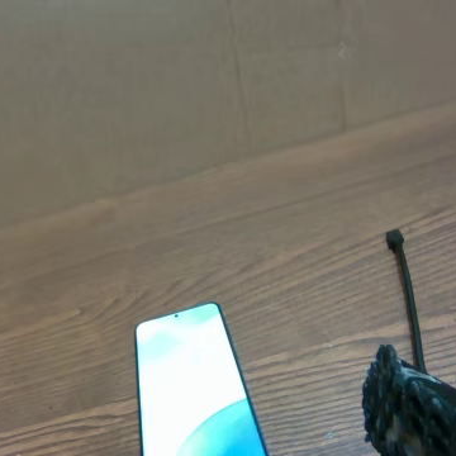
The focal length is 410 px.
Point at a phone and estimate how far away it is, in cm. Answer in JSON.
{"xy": [196, 412], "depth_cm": 26.7}
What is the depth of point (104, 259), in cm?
47.7
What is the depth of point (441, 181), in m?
0.44
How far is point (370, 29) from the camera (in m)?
0.57
